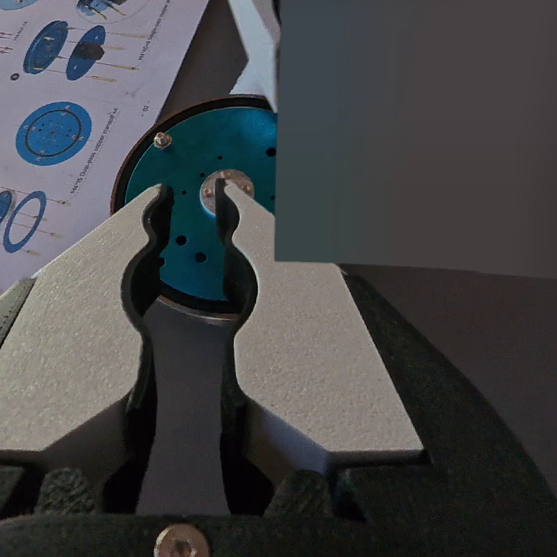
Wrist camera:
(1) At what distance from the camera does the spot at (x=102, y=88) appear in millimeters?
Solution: About 219 mm.
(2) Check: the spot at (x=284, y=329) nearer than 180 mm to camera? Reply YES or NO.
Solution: YES.
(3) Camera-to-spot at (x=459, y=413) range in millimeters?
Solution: About 77 mm.
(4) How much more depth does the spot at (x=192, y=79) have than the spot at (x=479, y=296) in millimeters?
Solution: About 33 mm.
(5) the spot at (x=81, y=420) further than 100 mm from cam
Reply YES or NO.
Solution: NO.
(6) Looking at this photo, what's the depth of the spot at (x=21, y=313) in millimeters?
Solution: About 80 mm.
